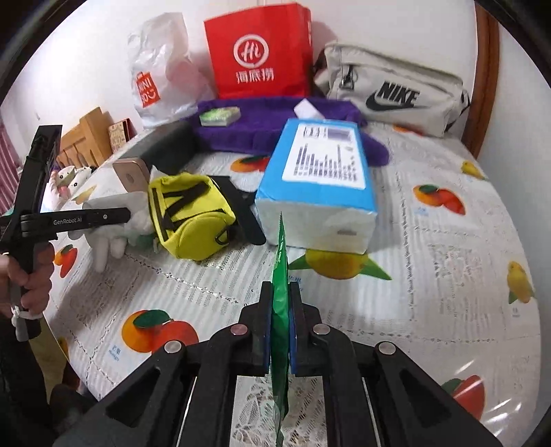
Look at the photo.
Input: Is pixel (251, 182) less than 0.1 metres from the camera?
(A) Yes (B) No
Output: B
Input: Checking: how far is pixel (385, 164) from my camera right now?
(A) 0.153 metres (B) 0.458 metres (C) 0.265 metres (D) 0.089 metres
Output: C
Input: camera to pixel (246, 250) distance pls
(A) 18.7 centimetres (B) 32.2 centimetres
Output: A
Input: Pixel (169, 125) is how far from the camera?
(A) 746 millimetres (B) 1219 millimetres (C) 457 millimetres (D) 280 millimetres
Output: D
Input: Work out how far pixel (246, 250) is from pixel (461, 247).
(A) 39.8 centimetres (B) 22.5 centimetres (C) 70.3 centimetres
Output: B
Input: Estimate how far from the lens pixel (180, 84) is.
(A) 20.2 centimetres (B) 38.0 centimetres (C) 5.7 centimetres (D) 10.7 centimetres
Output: B
